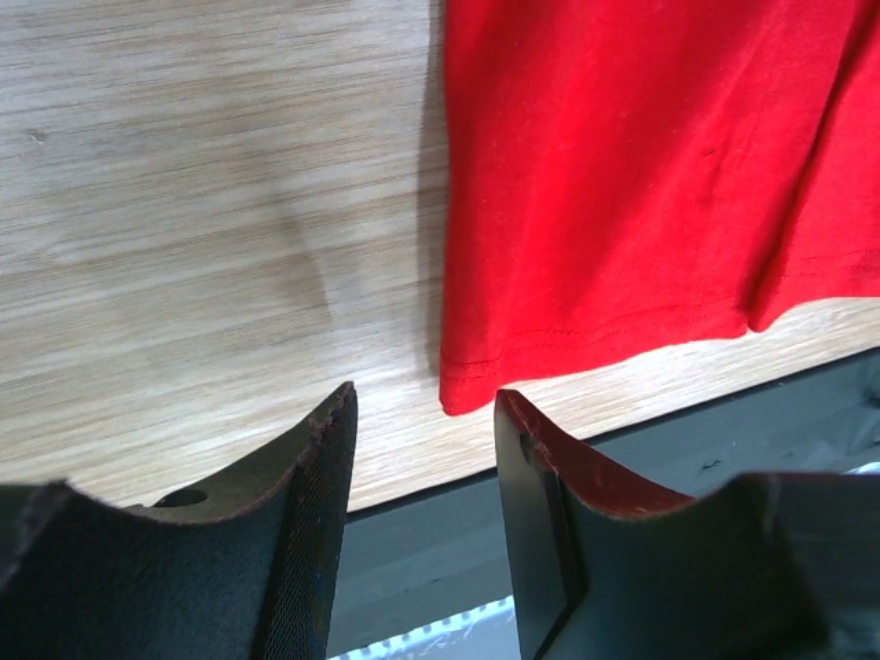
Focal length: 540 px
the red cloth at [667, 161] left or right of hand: Right
